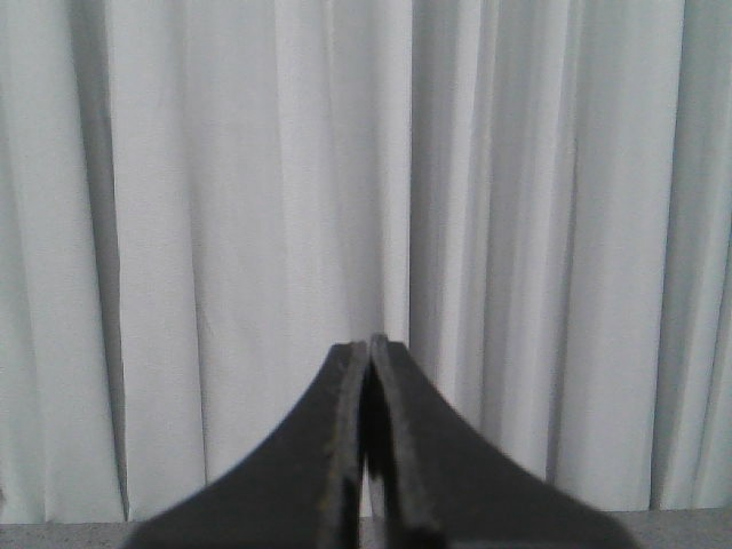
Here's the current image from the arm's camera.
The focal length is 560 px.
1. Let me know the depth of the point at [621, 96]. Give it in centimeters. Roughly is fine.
That's 67 centimeters.
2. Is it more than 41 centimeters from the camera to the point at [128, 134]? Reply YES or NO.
YES
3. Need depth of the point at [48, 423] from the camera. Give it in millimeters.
Approximately 620 millimeters.
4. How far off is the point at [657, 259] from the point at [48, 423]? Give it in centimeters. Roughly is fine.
72 centimeters or so.
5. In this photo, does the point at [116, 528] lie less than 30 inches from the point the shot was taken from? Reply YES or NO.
YES
